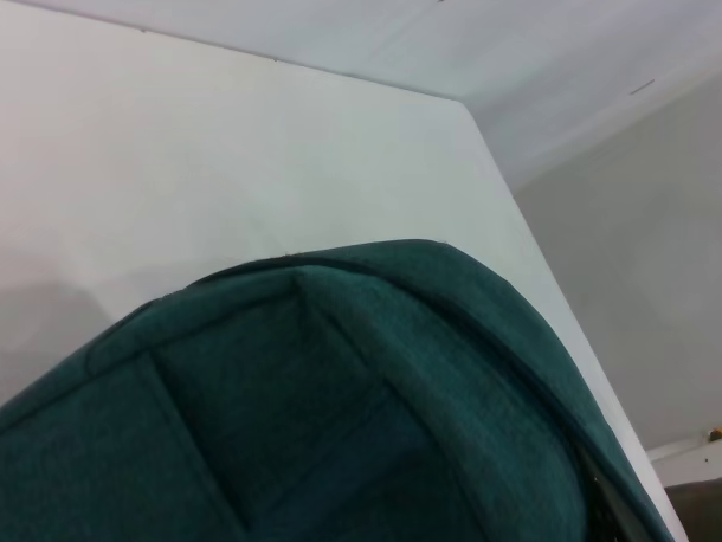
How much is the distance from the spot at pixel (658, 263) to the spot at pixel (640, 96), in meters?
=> 0.46 metres.
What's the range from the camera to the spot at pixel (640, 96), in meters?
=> 1.29 metres.
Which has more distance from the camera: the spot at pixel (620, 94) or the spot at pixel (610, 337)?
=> The spot at pixel (610, 337).
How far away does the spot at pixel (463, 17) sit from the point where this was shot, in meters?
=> 0.63 metres.
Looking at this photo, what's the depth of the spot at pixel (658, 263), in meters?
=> 1.60 metres.
